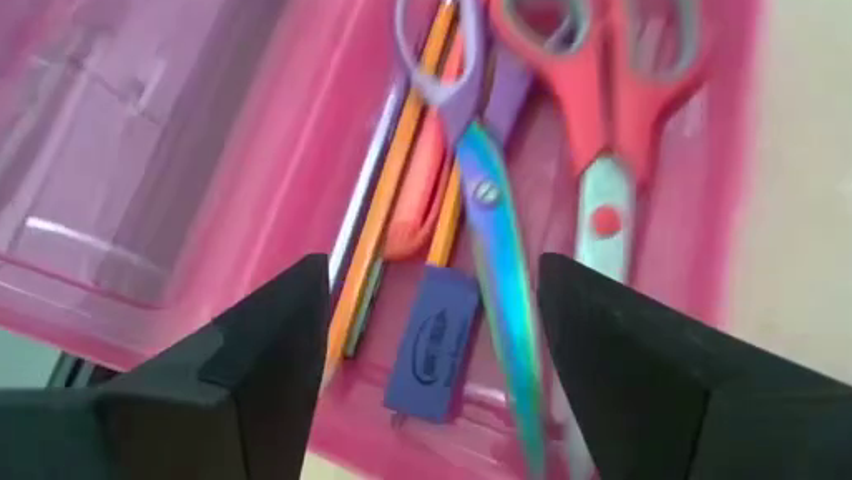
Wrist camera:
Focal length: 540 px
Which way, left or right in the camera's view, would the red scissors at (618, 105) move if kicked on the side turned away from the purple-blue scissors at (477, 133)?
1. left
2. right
1
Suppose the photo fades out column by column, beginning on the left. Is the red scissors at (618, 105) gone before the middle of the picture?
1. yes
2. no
2
